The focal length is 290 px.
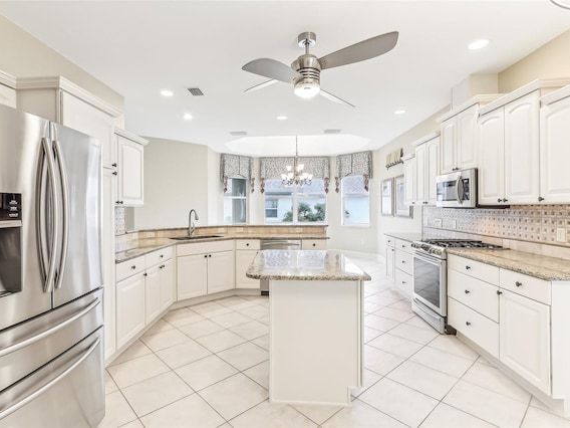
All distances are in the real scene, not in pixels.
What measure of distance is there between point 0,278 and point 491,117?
3.79 metres

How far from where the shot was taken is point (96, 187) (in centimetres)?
176

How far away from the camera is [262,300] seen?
4219 mm

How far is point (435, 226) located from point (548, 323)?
8.76 feet

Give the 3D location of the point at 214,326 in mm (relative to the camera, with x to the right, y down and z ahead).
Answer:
(-811, 1271, 3308)

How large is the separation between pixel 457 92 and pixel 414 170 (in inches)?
48.8

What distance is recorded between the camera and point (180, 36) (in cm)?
241

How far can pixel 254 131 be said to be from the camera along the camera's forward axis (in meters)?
5.49

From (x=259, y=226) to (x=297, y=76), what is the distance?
10.0ft

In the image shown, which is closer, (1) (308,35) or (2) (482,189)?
(1) (308,35)

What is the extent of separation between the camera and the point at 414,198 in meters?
4.51

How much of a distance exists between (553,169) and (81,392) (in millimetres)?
3488

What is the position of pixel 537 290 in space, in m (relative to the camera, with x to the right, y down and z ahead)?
(1.66, 0.51, 2.03)

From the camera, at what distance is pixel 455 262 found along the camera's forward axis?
295 cm

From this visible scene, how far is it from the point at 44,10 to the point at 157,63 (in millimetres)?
924

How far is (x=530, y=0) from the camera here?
2.14 metres

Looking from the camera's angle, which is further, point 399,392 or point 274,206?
point 274,206

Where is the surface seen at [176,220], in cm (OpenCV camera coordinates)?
(-237, 14, 626)

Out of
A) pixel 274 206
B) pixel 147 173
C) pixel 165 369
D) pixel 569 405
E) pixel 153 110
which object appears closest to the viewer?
pixel 569 405

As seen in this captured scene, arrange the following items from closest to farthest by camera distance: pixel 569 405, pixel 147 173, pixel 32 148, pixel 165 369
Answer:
pixel 32 148
pixel 569 405
pixel 165 369
pixel 147 173

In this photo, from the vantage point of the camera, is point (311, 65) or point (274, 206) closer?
point (311, 65)

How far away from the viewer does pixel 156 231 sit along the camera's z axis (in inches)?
159

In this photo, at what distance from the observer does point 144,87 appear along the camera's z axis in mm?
3411
